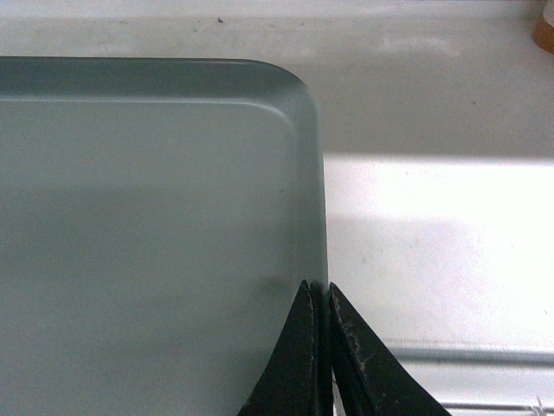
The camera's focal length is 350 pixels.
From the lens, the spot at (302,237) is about 12.1 centimeters away.
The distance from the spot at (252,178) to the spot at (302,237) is 3.4 centimeters.
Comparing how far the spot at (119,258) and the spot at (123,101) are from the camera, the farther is the spot at (123,101).
